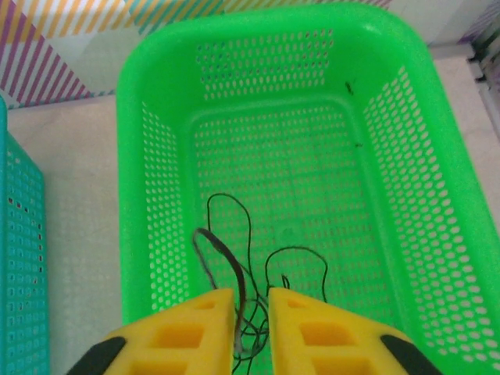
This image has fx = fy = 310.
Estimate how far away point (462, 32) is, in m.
0.381
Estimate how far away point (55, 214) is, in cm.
32.4
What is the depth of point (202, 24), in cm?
26.7
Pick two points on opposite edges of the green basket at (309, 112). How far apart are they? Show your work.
Physical size ≈ 26.4 cm
Edge pixels: (119, 189), (480, 189)
Apparent size = 480 - 119 = 361 px
